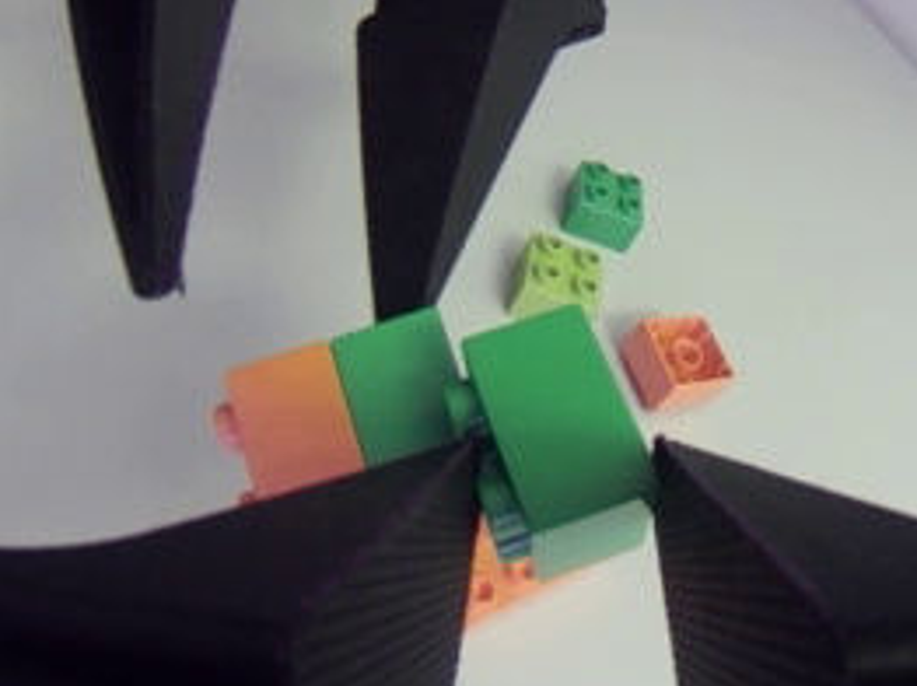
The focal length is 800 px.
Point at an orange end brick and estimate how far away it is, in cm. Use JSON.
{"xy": [673, 358], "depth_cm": 30.2}
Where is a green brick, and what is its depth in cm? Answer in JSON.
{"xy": [603, 215], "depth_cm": 34.8}
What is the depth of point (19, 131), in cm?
25.6
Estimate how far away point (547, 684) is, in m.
0.213
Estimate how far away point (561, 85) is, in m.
0.437
